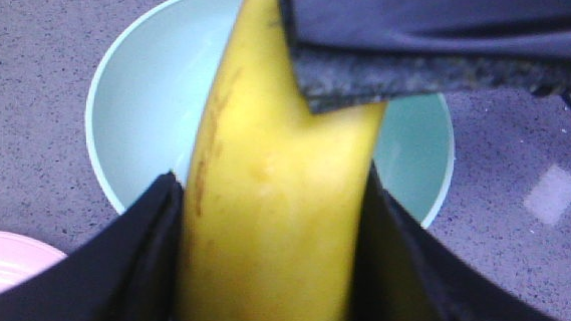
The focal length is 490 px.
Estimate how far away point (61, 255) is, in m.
0.274
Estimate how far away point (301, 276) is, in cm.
9.7
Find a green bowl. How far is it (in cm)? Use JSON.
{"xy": [153, 77], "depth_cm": 31.0}
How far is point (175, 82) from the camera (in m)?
0.331
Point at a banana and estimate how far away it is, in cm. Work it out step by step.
Position in the image: (278, 175)
Opposite edges: (202, 117), (373, 144)
Apparent size = sqrt((373 - 202)**2 + (144 - 117)**2) = 173 px
Real size ~ 3.7 cm
Depth = focal length * real size / apparent size = 490 * 3.7 / 173 = 10.5 cm
